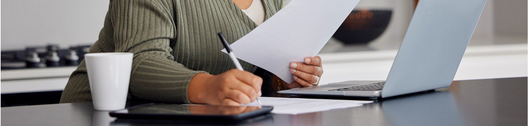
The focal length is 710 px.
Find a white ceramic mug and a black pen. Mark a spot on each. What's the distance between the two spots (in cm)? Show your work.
White ceramic mug: pixel (109, 79), depth: about 108.6 cm
Black pen: pixel (232, 56), depth: about 109.4 cm
Difference across the image: about 19.2 cm
Depth difference = 109.4 - 108.6 = 0.8 cm
Total distance = sqrt(difference across the image^2 + depth difference^2) = sqrt(19.2^2 + 0.8^2) = 19.2 cm
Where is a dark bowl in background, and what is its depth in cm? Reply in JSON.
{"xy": [363, 26], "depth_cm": 287.4}
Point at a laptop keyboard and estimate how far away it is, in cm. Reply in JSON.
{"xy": [363, 87], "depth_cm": 125.7}
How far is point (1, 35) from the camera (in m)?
2.739
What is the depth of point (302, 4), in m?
1.221
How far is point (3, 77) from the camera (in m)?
2.184
